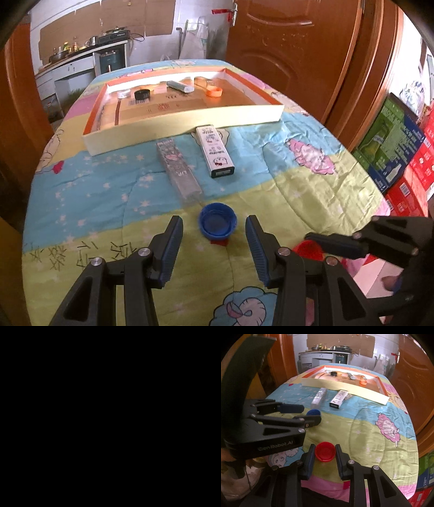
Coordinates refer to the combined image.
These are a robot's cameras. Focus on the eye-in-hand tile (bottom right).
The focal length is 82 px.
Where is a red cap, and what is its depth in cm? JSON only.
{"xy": [325, 452], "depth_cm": 11.5}
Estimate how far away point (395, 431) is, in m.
0.148
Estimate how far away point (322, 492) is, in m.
0.091
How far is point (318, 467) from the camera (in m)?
0.113
